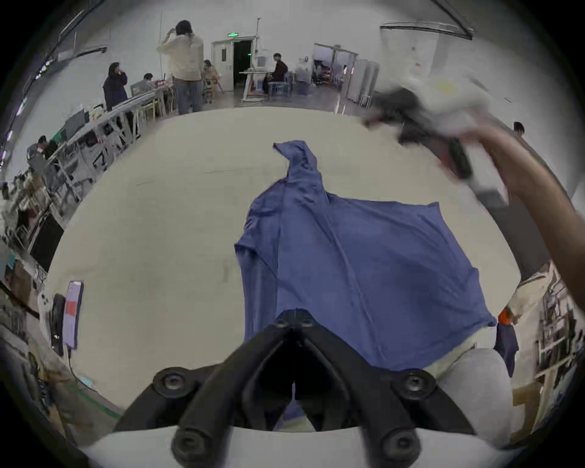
How far from the camera would you say pixel (237, 170) is? Answer: 45.4 cm
How far from the camera would you say pixel (290, 191) is? Answer: 40.1 cm
How far from the camera would you say pixel (259, 317) is? Answer: 23.0 cm
How far from the camera would you say pixel (299, 292) is? Answer: 26.1 cm
